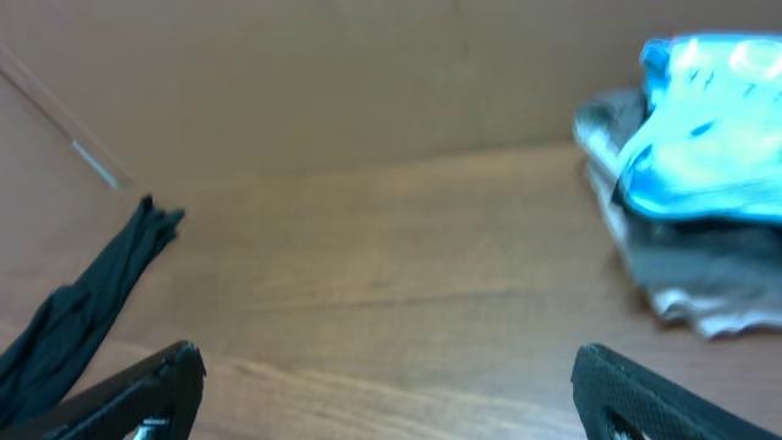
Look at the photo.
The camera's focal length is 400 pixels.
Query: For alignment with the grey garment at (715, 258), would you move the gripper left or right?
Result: Right.
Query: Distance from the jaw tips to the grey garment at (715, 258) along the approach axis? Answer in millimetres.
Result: 196 millimetres.
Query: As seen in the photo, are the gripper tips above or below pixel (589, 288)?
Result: Below.
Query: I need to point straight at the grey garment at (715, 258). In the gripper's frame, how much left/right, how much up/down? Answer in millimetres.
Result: Right by 255 millimetres, down by 85 millimetres.
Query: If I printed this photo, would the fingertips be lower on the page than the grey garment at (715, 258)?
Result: Yes.
